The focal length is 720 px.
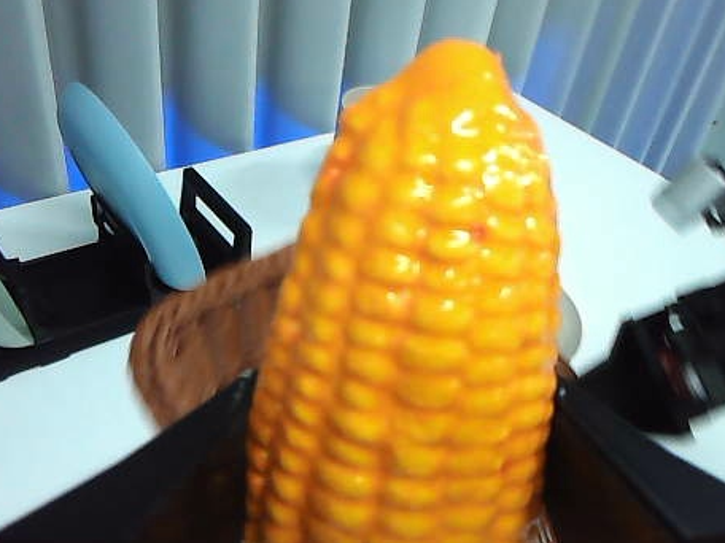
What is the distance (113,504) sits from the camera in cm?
8.7

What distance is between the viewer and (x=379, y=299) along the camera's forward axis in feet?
0.31

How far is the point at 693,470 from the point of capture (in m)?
0.09

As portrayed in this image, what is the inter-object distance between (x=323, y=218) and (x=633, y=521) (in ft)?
0.18

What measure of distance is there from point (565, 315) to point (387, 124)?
2.190 feet

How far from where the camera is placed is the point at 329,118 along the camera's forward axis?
1.03 metres

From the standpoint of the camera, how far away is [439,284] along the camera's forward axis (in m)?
0.09

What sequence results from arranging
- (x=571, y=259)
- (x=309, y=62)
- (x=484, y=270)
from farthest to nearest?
(x=309, y=62) → (x=571, y=259) → (x=484, y=270)

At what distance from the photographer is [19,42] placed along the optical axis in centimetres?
69.8

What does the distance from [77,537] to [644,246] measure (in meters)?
0.89

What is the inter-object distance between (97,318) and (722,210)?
0.49 meters

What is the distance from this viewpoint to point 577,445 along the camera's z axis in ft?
0.34

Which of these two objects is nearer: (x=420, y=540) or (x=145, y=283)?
(x=420, y=540)

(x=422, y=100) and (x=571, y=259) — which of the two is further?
(x=571, y=259)

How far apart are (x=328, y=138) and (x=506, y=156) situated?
0.89 metres

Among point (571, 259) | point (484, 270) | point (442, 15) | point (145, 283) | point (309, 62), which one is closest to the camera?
point (484, 270)

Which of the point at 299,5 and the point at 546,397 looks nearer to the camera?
the point at 546,397

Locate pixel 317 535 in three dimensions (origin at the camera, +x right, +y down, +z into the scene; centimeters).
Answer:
(-0.6, 3.7, 10.4)

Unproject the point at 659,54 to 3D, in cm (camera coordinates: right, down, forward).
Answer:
(65.2, -47.8, 155.2)

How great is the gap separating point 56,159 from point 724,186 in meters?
0.68

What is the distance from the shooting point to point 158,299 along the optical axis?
0.66 m

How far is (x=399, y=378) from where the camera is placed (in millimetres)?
95

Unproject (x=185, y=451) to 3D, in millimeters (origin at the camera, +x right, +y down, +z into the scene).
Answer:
(-24, 24, 100)
